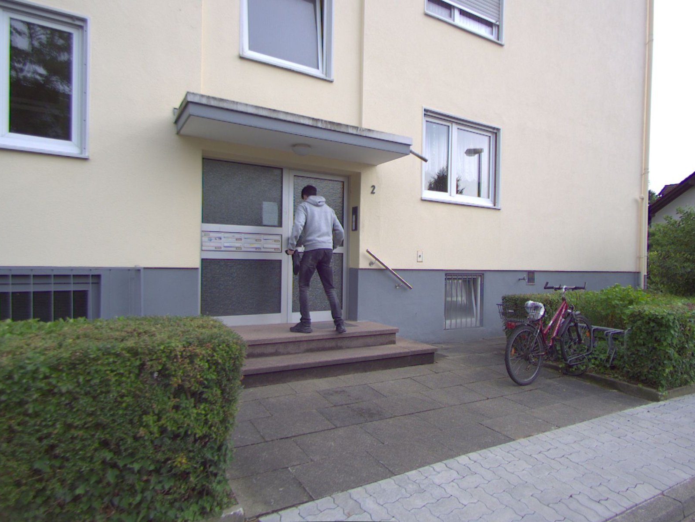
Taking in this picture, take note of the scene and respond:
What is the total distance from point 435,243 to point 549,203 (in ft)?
10.2

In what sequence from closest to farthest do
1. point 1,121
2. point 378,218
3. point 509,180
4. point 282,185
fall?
point 1,121 → point 282,185 → point 378,218 → point 509,180

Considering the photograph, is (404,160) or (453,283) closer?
(404,160)

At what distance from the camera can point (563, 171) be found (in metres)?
8.60

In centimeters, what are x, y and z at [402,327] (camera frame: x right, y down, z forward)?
(85, 98, 655)

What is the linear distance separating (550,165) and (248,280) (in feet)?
20.6

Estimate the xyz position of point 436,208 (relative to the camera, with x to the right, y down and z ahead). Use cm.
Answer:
(142, -81, 684)

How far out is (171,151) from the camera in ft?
15.8

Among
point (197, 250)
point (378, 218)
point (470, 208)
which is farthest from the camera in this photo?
point (470, 208)

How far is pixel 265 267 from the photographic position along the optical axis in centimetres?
573

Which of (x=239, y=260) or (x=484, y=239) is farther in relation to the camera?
(x=484, y=239)

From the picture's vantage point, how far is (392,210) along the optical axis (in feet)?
21.0

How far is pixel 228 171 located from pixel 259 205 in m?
0.80

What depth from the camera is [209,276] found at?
17.3 feet

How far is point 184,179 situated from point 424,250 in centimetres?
368

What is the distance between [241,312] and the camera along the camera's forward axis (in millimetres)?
5586

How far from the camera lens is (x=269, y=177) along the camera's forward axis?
18.9ft

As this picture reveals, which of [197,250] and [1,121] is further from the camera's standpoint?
[197,250]

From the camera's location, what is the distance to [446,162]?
23.3 ft

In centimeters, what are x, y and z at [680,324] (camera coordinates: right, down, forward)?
(370, 68, 474)

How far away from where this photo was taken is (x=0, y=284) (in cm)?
414

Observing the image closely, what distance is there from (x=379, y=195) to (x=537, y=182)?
12.2 feet

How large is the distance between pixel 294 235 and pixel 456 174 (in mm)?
3894
